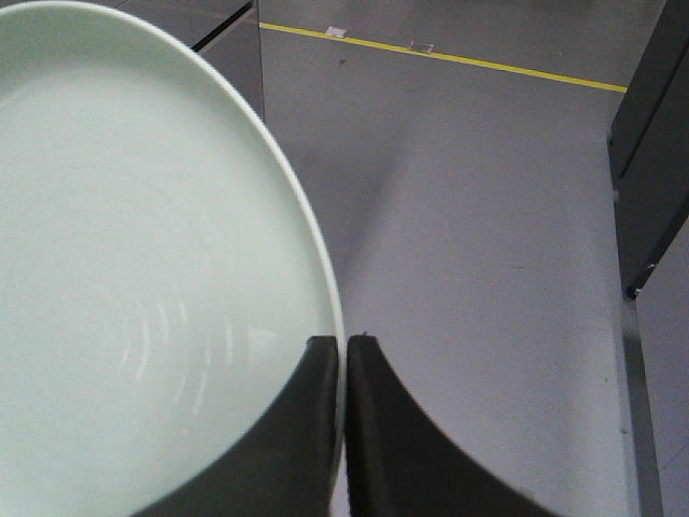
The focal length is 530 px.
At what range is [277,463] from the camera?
7.3 cm

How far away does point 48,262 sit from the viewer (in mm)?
164

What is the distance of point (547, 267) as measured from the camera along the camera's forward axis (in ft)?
5.201

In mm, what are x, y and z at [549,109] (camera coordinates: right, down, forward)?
(884, -563, 2292)

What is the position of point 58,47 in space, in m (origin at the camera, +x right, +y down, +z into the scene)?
(-0.081, -0.055, 0.153)

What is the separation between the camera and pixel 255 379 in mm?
147

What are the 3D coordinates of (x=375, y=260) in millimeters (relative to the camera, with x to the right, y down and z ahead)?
(95, 58, 1576)

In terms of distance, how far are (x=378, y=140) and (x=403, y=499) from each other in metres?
2.041

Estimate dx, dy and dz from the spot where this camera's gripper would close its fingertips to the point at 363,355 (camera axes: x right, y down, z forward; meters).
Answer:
(0.004, -0.007, -0.016)

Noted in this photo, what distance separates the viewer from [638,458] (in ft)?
3.828

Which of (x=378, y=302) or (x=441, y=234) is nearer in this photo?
(x=378, y=302)

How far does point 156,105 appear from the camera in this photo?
6.04 inches

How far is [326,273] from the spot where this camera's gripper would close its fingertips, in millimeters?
24

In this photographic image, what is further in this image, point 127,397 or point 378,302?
point 378,302

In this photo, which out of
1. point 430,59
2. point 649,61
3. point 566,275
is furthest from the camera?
point 430,59

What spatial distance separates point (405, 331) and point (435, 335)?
0.079 meters

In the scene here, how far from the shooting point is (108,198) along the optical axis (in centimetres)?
16.1

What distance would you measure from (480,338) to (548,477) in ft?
1.185

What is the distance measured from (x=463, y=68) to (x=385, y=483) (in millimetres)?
2678

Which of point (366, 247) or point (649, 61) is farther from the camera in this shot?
point (649, 61)

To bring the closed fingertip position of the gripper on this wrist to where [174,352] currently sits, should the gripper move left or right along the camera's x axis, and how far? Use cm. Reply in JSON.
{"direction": "left", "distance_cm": 4.9}

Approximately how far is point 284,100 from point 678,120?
4.680 ft

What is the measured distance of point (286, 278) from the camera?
145 millimetres

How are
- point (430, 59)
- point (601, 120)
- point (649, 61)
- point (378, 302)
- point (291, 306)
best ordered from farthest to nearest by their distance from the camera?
point (430, 59), point (601, 120), point (649, 61), point (378, 302), point (291, 306)

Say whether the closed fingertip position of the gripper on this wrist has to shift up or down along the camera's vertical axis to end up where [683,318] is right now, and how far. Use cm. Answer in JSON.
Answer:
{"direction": "down", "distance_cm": 13.0}

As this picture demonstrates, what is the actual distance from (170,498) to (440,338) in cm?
136.2

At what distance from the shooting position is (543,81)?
8.152 ft
